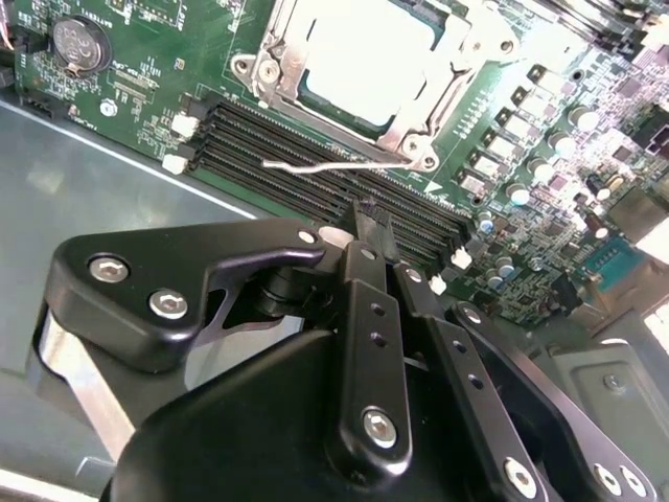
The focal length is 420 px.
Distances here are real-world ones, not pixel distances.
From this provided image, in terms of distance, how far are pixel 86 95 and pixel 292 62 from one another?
0.337 ft

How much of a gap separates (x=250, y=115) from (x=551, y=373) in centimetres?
18.2

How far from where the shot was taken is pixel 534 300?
0.24 meters

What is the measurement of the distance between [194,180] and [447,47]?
5.24 inches

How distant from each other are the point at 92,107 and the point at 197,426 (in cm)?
19.1

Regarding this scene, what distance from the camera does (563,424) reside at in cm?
9.2

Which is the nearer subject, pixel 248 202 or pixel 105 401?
pixel 105 401

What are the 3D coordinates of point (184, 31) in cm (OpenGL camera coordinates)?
(-6.2, 9.1, -17.2)

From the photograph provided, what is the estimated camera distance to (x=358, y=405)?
67 millimetres

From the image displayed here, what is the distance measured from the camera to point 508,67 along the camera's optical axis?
0.17 metres

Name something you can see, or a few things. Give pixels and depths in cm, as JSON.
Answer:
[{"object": "thin silvery locking lever", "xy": [356, 165], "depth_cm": 19.5}, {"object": "cpu cover", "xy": [340, 123], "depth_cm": 18.4}, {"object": "round coin battery", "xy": [79, 41], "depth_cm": 17.3}]

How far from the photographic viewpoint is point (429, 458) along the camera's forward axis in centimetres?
7.1

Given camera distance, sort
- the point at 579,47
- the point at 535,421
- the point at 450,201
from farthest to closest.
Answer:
1. the point at 450,201
2. the point at 579,47
3. the point at 535,421

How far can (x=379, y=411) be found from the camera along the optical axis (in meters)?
0.07

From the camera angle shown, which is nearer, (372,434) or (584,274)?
(372,434)

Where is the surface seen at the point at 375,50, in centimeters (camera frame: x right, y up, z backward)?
(1.7, 7.7, -16.2)

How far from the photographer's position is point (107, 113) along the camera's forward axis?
194mm

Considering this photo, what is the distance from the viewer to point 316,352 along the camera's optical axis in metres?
0.08
